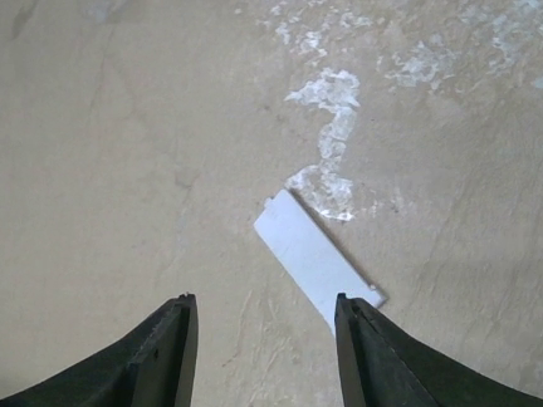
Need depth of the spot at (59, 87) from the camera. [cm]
32.1 cm
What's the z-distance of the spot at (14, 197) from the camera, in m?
0.354 m
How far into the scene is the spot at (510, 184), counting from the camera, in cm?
17.8 cm
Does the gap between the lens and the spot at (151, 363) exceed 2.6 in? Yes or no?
Yes
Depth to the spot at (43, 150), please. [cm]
33.4 cm
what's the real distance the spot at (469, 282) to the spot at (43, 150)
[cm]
26.1 cm
